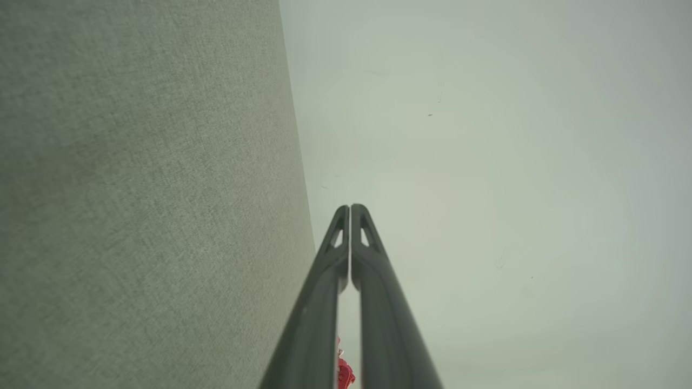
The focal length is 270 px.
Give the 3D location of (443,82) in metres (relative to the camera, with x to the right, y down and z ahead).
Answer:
(0.159, -0.201, 0.425)

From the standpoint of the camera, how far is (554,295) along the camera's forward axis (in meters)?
0.56

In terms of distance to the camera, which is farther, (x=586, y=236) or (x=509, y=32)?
(x=586, y=236)

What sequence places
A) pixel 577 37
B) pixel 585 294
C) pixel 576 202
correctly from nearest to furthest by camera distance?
1. pixel 577 37
2. pixel 576 202
3. pixel 585 294

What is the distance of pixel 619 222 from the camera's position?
1.573 ft

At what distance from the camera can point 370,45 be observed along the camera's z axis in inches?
16.49

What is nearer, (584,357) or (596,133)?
(596,133)

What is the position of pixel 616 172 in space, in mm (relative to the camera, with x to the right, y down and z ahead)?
(468, -59, 436)

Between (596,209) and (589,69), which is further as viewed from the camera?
(596,209)

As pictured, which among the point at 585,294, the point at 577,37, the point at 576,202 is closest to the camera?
the point at 577,37

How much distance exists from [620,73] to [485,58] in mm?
201

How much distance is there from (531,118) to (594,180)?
0.17 m

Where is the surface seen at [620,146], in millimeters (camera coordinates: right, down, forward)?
(453, -100, 414)

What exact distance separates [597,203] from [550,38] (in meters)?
0.30

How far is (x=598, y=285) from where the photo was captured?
1.786 ft

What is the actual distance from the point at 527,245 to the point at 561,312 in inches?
8.35

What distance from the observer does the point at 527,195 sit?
0.47m

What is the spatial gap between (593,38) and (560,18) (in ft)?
0.18

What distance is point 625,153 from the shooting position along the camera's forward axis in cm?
41.8

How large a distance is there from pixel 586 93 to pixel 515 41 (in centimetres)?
13.7

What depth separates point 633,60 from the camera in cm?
34.7

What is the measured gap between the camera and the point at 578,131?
0.41m

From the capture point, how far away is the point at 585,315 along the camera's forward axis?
57.5 cm
